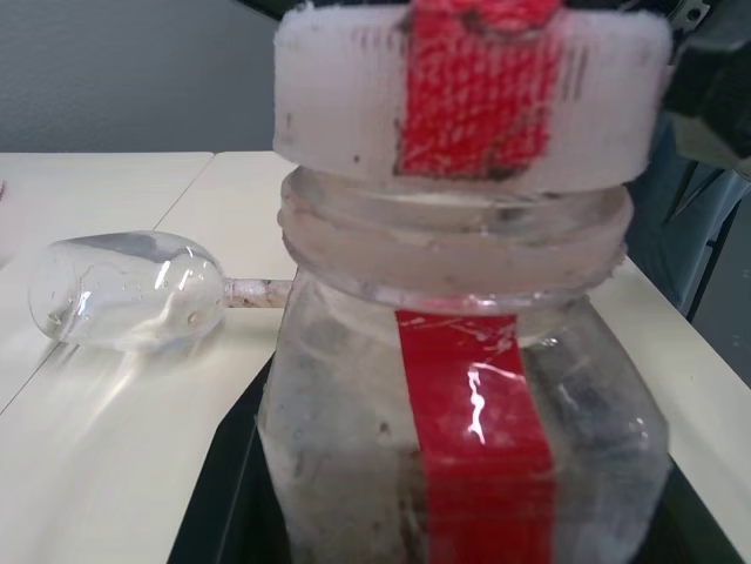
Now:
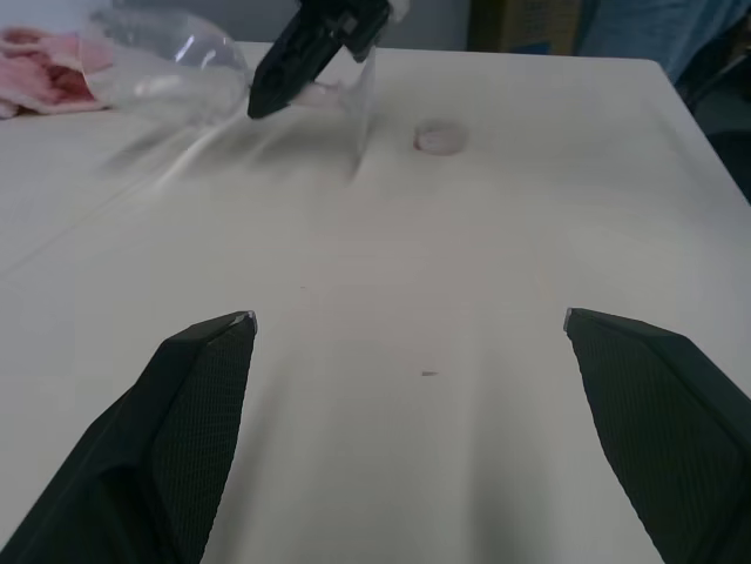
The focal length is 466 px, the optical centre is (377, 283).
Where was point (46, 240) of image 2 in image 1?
out of view
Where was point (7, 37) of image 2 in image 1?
out of view
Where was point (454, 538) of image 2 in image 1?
out of view
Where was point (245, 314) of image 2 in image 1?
on the gripper
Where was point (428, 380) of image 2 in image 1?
out of view
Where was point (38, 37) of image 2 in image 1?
out of view
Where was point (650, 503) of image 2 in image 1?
on the gripper
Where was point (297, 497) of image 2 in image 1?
out of view
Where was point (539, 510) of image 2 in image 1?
out of view
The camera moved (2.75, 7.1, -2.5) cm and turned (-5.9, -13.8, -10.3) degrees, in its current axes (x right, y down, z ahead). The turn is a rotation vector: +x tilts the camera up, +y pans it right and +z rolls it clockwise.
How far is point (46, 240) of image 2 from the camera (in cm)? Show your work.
Same point in image 1: out of view, so can't triangulate
Estimated depth ≈ 26.6 cm
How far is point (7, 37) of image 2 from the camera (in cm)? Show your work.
Same point in image 1: out of view, so can't triangulate
Estimated depth ≈ 45.6 cm
